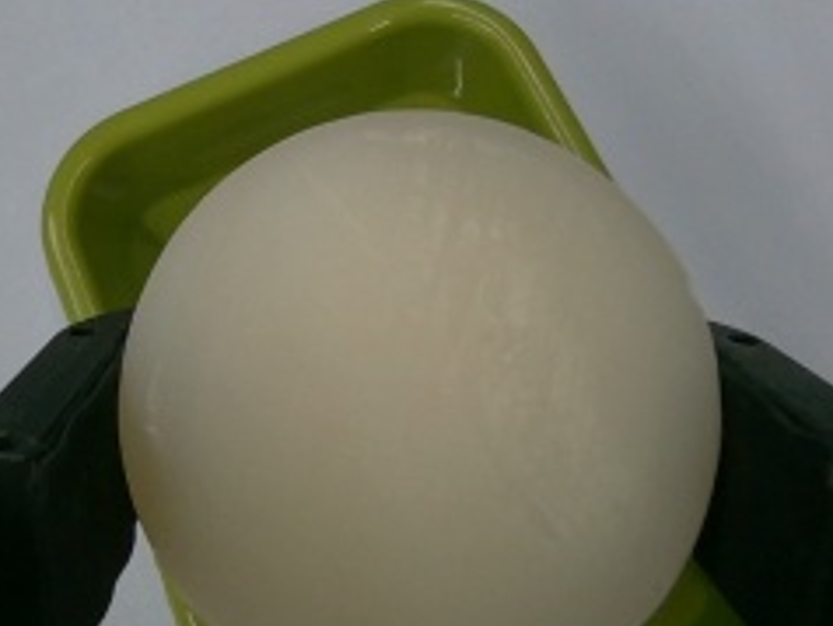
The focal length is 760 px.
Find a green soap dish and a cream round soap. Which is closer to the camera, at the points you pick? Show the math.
Green soap dish: pixel (425, 50), depth ≈ 14.1 cm
Cream round soap: pixel (421, 421), depth ≈ 6.9 cm
Compare the depths: 6.9 < 14.1
Answer: cream round soap
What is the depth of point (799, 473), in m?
0.070
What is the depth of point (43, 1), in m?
0.186
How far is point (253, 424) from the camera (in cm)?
7.1
